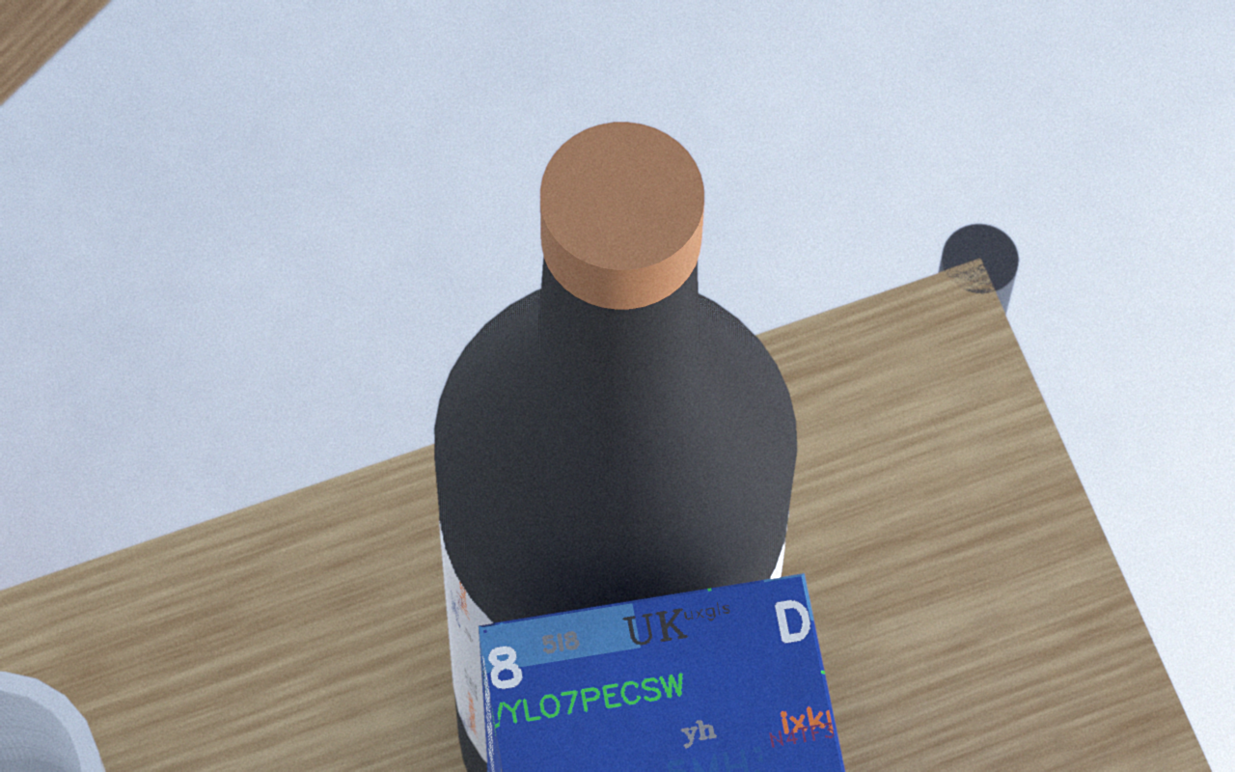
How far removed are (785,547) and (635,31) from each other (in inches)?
23.34

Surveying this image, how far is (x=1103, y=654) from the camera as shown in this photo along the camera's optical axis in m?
0.984

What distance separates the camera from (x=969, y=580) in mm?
991

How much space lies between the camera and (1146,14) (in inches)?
61.49

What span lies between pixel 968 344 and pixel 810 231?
0.507 m

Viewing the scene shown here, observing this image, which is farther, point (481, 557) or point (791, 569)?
point (791, 569)

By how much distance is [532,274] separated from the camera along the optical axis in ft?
4.964

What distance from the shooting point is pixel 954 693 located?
97.9 cm

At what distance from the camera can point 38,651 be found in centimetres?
98.1

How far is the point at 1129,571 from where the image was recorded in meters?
1.466

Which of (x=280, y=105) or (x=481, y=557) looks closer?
(x=481, y=557)

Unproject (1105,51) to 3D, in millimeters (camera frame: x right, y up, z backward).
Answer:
(197, 135, -1555)

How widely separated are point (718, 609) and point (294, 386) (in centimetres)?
74.2

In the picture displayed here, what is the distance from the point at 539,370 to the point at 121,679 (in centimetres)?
26.0

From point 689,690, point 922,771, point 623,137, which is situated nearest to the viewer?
point 623,137

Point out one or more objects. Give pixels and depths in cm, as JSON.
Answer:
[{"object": "bottle", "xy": [607, 417], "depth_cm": 75.2}]

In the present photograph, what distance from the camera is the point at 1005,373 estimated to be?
3.327 ft

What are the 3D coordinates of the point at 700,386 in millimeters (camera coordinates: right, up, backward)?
(16, 0, -759)
